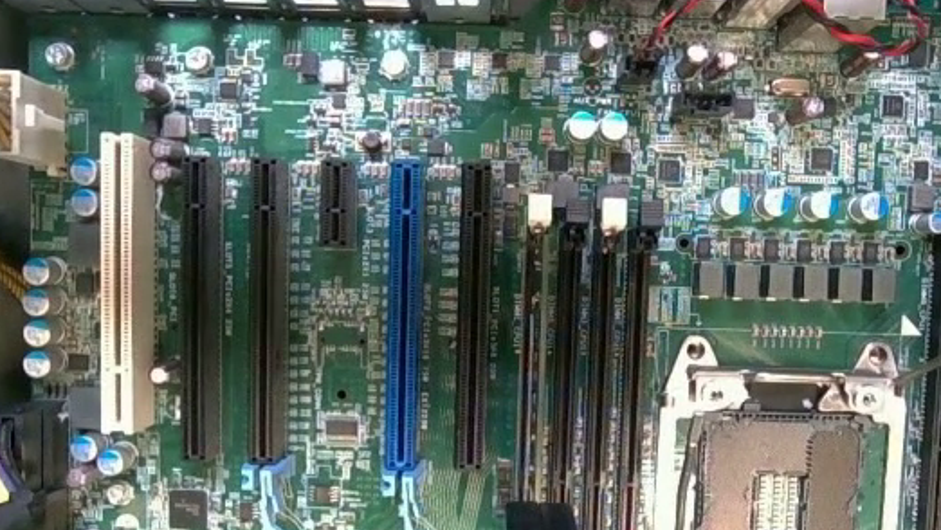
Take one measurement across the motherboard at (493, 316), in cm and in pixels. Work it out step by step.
Actual span ≈ 27.5 cm
Endpoints: (33, 347), (931, 288)
Apparent span = √((931 − 33)² + (347 − 288)²) = 900 px
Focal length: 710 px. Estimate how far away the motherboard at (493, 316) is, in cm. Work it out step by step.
Distance = focal length × actual span / apparent span = 710 × 27.5 / 900 = 21.7 cm
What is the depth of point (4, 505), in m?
0.164
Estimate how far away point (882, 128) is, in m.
0.213
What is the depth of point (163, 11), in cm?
21.0
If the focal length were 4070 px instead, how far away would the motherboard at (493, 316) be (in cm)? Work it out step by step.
Distance = focal length × actual span / apparent span = 4070 × 27.5 / 900 = 124.4 cm
